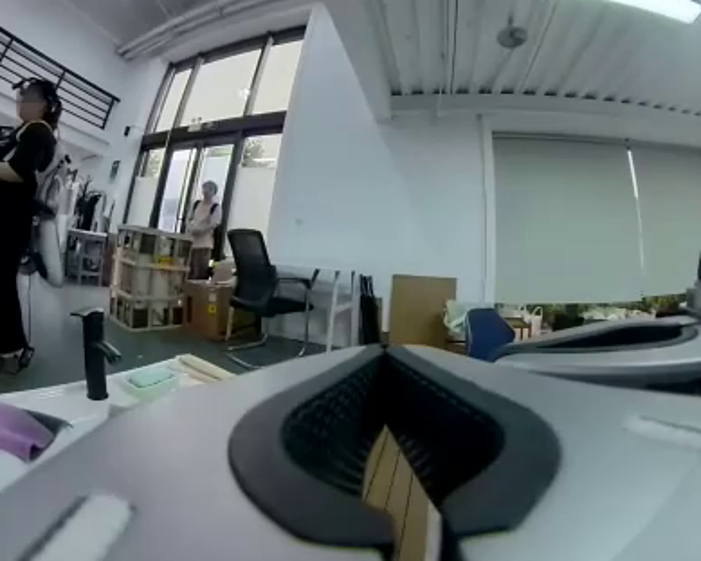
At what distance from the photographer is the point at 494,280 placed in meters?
2.319

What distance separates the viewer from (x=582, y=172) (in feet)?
6.914

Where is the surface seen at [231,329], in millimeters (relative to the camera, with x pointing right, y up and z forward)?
(-1079, -469, 2476)

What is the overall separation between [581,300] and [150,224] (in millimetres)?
5825

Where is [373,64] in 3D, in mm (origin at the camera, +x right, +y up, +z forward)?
(158, 1737, 1743)

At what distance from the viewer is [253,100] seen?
3332 millimetres

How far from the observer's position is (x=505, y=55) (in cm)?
152.1

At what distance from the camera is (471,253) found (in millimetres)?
2389

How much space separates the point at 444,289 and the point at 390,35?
2.268 metres

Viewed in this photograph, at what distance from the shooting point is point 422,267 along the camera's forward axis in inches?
99.01

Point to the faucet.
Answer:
[92,356]

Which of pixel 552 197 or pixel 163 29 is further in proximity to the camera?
pixel 163 29

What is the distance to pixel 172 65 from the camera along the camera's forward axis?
3.916 metres

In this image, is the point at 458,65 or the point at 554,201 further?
the point at 554,201

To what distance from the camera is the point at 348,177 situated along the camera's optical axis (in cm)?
267.1

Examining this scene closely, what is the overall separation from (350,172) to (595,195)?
104.75 inches

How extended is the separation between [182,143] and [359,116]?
311.0 centimetres
